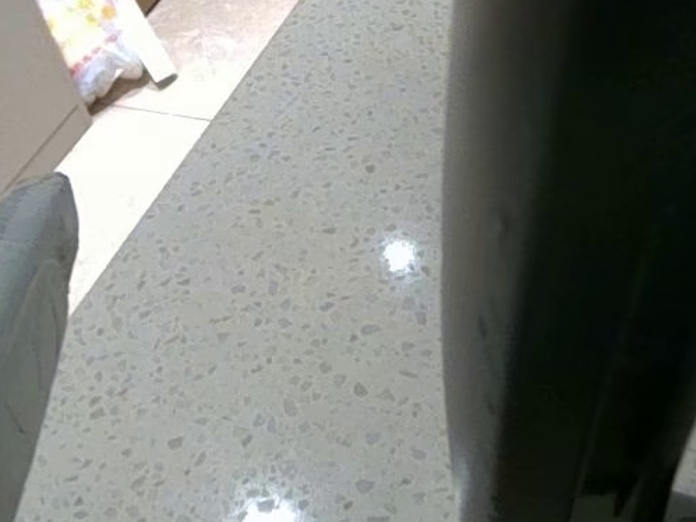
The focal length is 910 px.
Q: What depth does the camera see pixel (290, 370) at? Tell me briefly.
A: From the viewpoint of this photo, pixel (290, 370) is 26.0 centimeters away.
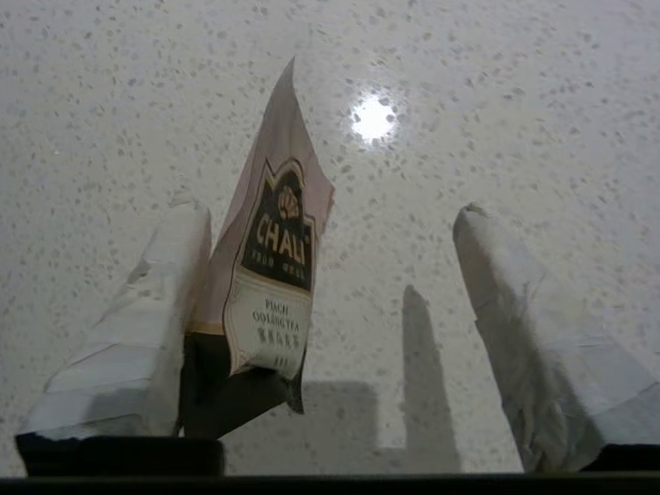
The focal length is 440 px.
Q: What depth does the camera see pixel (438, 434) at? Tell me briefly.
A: From the viewpoint of this photo, pixel (438, 434) is 18.9 centimeters away.
